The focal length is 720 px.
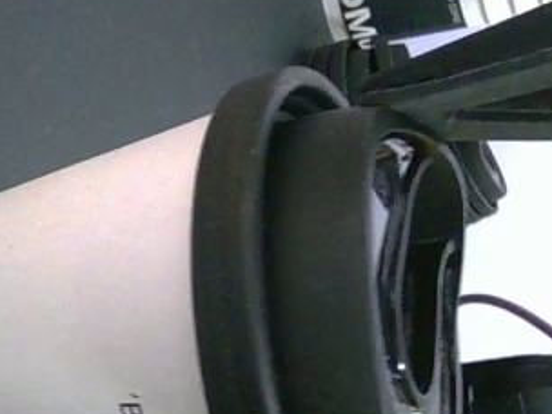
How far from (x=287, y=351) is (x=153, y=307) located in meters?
0.020

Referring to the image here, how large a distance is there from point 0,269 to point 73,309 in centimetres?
2.0

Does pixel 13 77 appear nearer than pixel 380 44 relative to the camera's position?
Yes

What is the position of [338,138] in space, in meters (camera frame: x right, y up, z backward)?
(0.009, 0.010, -0.107)

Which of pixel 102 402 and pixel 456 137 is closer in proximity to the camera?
pixel 102 402

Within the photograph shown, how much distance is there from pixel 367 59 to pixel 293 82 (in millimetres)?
371

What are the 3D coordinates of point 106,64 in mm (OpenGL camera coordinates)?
(-64, 53, -269)

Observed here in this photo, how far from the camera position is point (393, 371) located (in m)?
0.107

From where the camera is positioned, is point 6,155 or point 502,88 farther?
point 6,155

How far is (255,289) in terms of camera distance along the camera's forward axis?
92 mm

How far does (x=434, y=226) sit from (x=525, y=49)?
0.040 meters

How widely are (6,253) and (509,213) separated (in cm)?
64.6

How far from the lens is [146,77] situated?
295 mm

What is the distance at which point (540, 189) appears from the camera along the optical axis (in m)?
0.693

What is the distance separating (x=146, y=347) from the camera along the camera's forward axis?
0.097 m

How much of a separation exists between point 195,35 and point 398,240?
249 mm

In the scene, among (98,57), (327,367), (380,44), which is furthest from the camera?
(380,44)

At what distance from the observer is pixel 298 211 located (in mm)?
99

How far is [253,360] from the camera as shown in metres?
0.089

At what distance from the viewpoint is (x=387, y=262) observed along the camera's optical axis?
0.372 ft

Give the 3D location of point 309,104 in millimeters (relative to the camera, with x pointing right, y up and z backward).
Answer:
(5, 17, -123)

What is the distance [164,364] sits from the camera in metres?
0.096

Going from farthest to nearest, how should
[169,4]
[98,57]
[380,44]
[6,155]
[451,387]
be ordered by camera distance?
1. [380,44]
2. [169,4]
3. [98,57]
4. [6,155]
5. [451,387]
